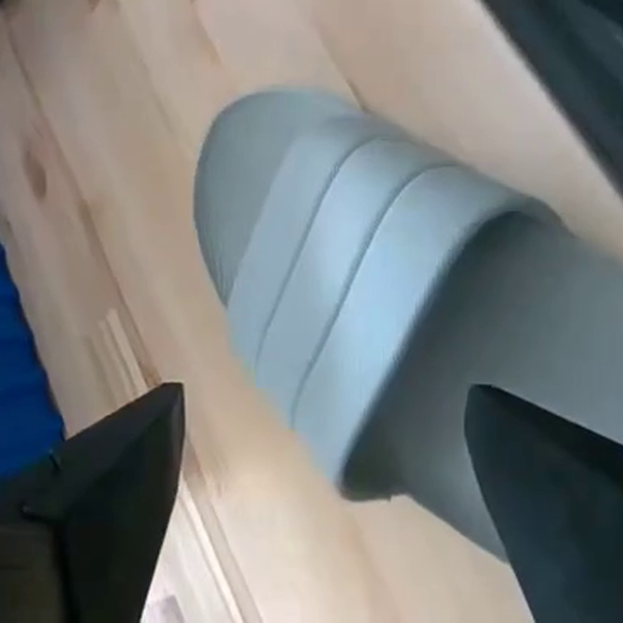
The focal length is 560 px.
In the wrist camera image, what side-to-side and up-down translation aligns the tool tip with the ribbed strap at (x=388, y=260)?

1.7cm right; 1.9cm up

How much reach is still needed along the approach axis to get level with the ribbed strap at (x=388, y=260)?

4.9cm

